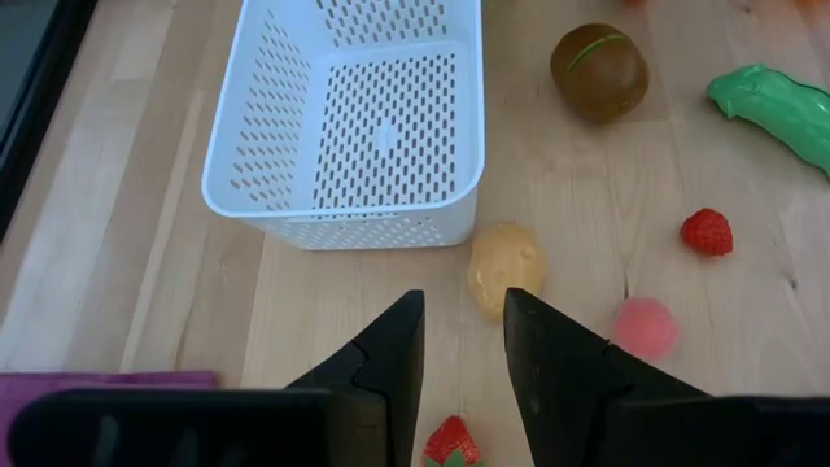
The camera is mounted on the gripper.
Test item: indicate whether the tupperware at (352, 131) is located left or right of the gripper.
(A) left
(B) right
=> (A) left
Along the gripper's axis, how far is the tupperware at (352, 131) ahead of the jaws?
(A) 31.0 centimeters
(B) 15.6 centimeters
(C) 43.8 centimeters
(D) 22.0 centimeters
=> (D) 22.0 centimeters
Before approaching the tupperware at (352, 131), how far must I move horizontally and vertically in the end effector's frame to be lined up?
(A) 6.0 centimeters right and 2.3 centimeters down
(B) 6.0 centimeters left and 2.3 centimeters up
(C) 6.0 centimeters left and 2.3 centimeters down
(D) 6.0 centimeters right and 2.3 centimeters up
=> (B) 6.0 centimeters left and 2.3 centimeters up
